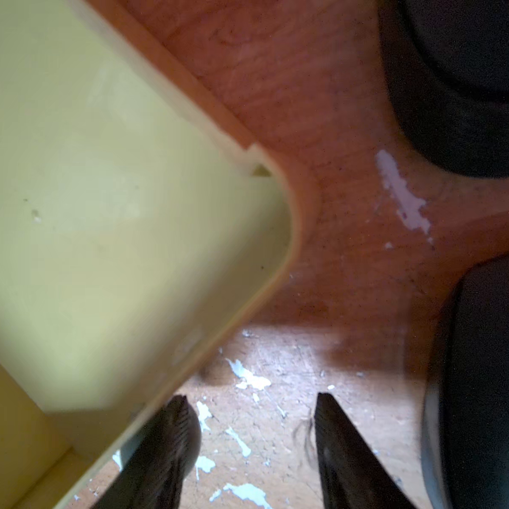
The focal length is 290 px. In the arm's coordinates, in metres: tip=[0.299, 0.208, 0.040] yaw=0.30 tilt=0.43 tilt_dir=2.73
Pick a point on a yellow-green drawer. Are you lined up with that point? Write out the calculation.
Yellow-green drawer: pixel (53, 198)
Going straight down, the gripper lands at: (276, 368)
Gap right in the image ≈ -0.088 m
Gap up in the image ≈ 0.064 m
Image right, in the arm's axes = (cos(yaw), sin(yaw)) = (cos(0.30), sin(0.30)) = (0.955, 0.296)
Image up, in the arm's axes = (-sin(yaw), cos(yaw)) = (-0.296, 0.955)
Move = gap right × image right + gap up × image up = -0.088 × (0.955, 0.296) + 0.064 × (-0.296, 0.955) = (-0.103, 0.035) m
New position = tip + move = (0.299, 0.208) + (-0.103, 0.035) = (0.196, 0.243) m
Distance to move = √((-0.103)² + 0.035²) = 0.109 m
Lined up (within 0.02 m)? 0.109 ≥ 0.02, so no
